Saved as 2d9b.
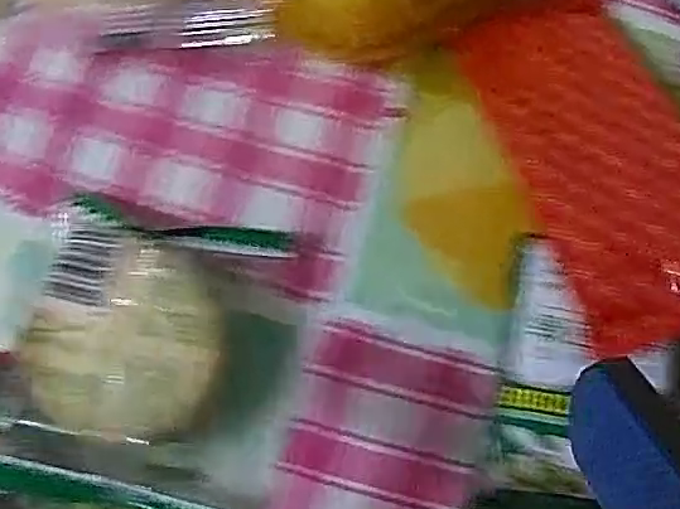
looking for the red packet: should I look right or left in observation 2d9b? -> right
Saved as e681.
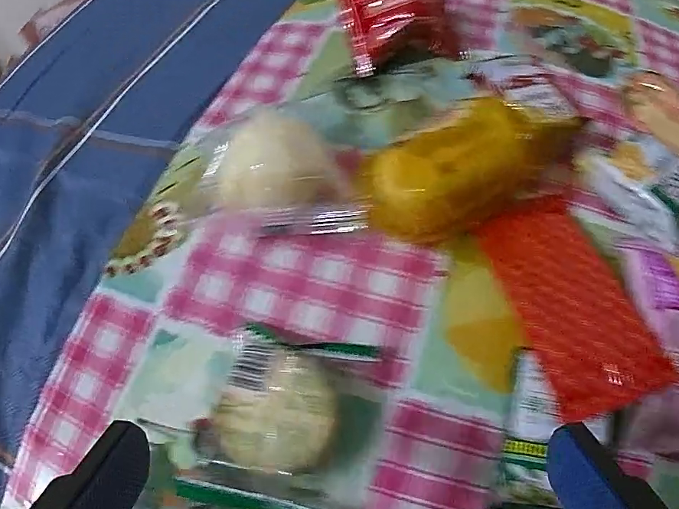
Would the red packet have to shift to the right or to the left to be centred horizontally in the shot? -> left
